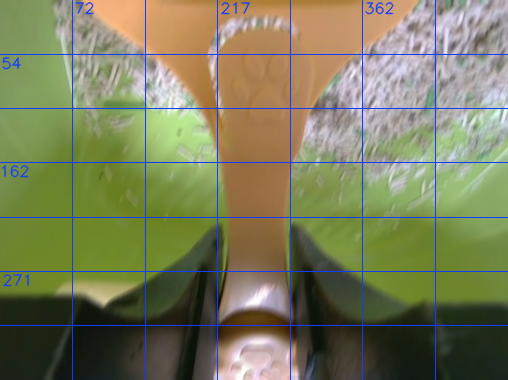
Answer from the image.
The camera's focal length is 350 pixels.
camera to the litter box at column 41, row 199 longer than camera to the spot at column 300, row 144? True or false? True.
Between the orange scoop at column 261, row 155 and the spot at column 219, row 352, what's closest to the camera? The orange scoop at column 261, row 155.
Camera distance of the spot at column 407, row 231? 254 mm.
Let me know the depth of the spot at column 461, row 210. 228 mm.
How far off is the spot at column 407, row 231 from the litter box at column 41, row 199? 232 mm.
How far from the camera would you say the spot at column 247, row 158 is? 99 mm.
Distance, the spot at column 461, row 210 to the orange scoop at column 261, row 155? 190 mm.
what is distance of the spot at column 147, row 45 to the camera 88 mm.
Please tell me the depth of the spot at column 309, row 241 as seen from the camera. 130 mm.
